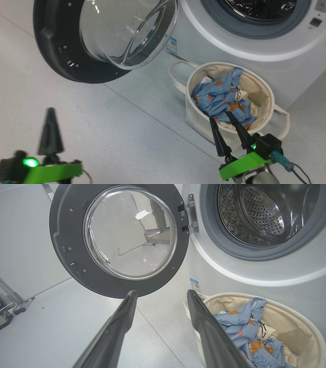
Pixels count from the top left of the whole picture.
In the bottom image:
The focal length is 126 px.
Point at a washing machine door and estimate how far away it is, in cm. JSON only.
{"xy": [74, 245], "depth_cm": 36.7}
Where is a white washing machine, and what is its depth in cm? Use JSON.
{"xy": [254, 267], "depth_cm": 40.2}
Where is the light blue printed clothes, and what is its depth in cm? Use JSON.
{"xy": [245, 334], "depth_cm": 31.6}
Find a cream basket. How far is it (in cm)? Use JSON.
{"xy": [287, 327], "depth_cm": 33.9}
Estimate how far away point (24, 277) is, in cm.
148.4
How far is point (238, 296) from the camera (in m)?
0.442
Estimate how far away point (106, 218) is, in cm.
37.4
